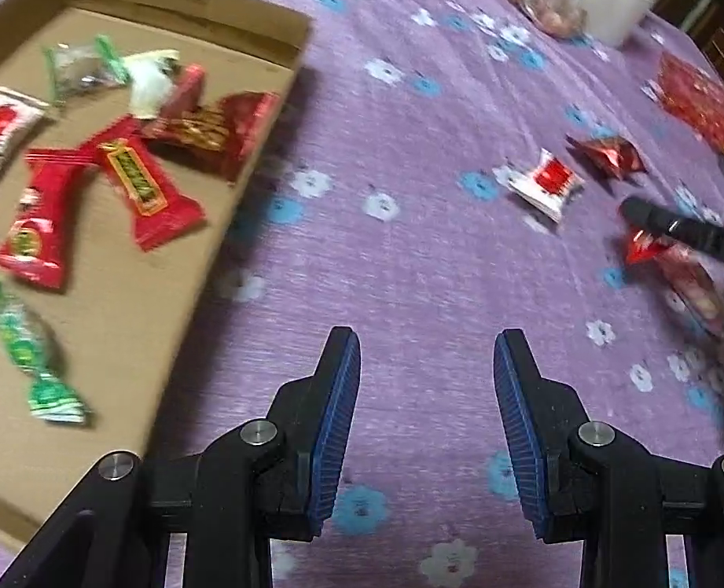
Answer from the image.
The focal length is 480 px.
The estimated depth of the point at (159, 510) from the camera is 7.1cm.
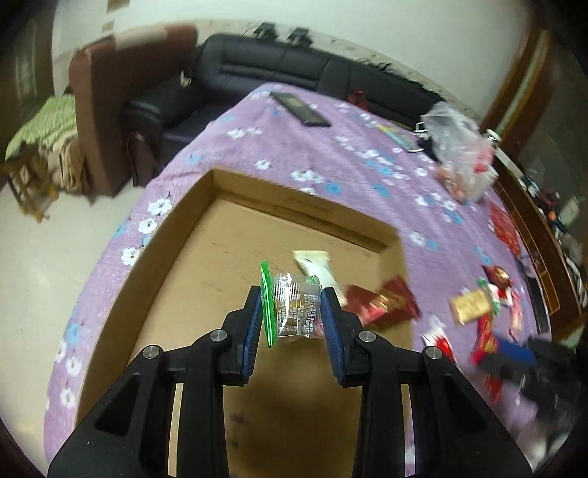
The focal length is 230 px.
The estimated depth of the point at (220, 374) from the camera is 6.4cm.
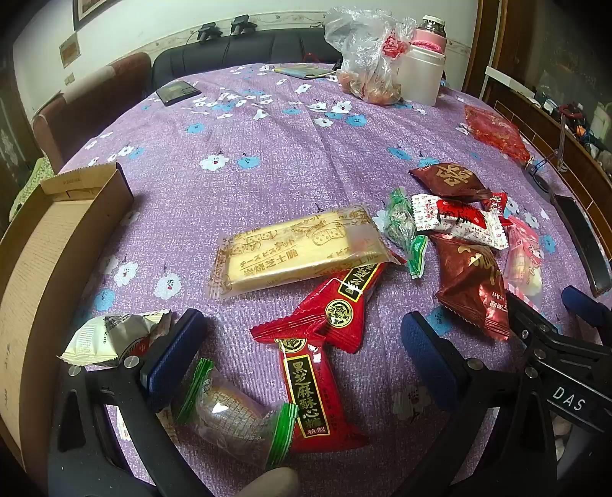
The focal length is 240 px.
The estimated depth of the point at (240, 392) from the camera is 9.2cm.
